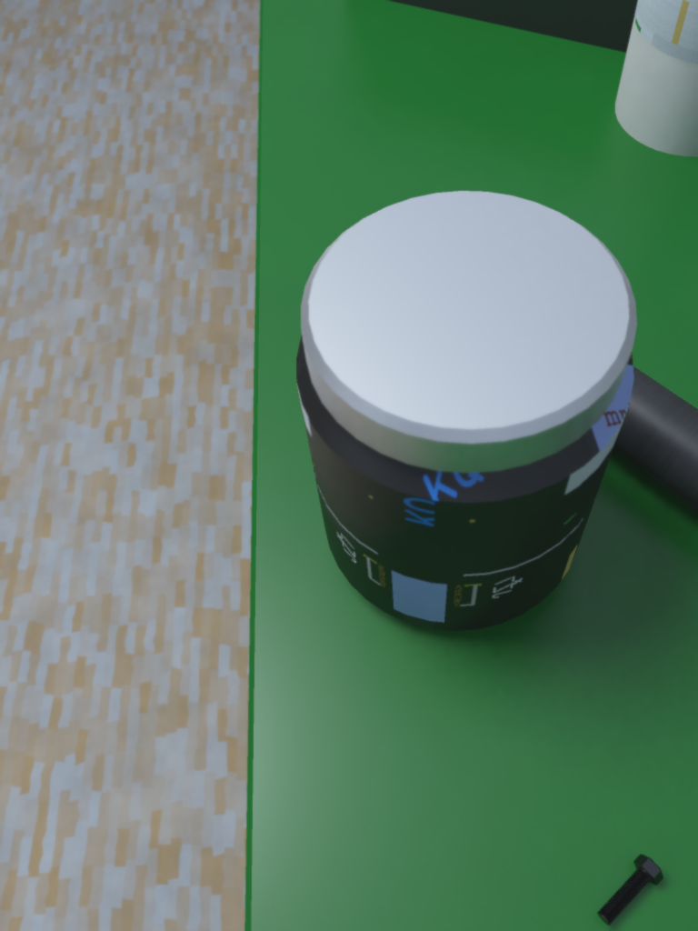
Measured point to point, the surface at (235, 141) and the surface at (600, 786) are 162 centimeters apart.
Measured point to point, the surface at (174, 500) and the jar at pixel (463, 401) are 110 centimeters apart.
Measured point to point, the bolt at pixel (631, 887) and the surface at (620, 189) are 26 centimeters apart.
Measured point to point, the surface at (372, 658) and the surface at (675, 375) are 14 centimeters apart.
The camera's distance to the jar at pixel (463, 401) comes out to 17 centimeters.
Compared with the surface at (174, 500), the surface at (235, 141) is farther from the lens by 42 centimeters.
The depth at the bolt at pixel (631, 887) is 21 centimeters.
